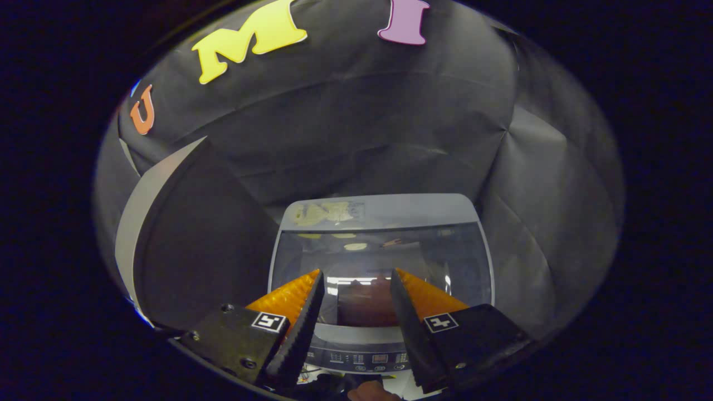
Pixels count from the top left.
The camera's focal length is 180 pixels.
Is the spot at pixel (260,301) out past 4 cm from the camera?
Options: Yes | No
Yes
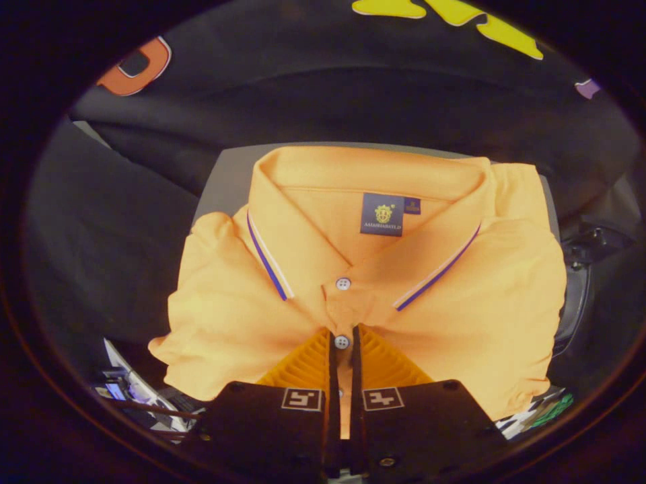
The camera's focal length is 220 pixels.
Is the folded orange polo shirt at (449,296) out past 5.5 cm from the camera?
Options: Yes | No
Yes
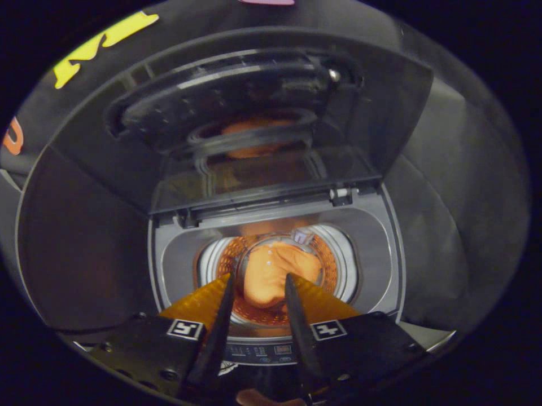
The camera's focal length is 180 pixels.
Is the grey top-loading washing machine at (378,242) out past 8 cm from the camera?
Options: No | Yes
Yes
